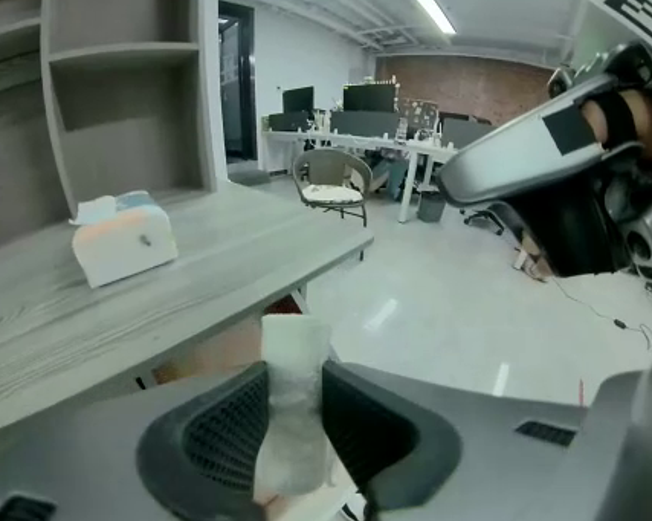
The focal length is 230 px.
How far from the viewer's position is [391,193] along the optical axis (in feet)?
8.774

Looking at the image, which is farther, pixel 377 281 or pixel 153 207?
pixel 377 281

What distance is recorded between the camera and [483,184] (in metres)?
0.095

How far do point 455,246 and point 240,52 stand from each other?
331.9 cm

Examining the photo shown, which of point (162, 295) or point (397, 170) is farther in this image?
point (397, 170)

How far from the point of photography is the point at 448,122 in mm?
1557

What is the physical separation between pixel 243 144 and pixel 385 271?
2.637 metres

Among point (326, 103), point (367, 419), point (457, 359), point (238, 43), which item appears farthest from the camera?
point (326, 103)

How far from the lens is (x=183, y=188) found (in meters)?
0.402

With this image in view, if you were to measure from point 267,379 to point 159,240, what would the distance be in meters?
0.159

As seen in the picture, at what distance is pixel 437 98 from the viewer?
11.106 feet

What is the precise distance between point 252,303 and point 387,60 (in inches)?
204.49

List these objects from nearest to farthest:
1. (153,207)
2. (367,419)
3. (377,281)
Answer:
(367,419) → (153,207) → (377,281)

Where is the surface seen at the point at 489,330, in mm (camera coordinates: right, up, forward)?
(872, -371, 1104)

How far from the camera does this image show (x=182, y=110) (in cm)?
35.5

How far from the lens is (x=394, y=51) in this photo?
129.93 inches

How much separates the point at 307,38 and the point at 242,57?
1.129m

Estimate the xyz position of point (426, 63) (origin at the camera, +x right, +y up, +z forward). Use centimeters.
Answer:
(188.3, 337.7, 317.6)

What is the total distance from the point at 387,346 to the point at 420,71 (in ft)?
15.075

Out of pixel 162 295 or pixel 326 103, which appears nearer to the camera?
pixel 162 295

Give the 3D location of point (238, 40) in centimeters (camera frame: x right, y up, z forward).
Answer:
(-100.2, 281.6, 208.4)

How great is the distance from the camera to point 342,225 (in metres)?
0.296

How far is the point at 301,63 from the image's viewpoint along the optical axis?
272.6 centimetres
